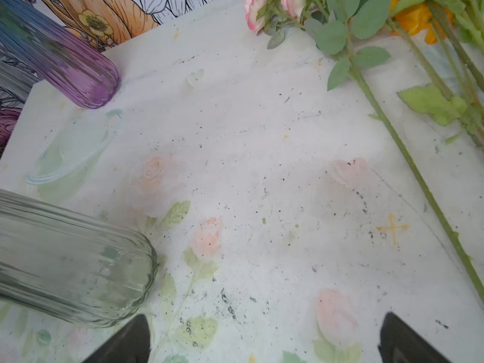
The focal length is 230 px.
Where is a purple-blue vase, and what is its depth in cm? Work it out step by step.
Pixel: (16, 18)
Endpoints: (12, 52), (39, 12)
Apparent size = sqrt((39 - 12)^2 + (52 - 12)^2) = 48 px
Actual size: about 7.5 cm
Distance from the camera = focal length * actual size / apparent size = 230 * 7.5 / 48 = 35.9 cm
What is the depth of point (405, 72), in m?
0.254
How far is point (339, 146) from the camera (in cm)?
25.6
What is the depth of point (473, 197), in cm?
19.7
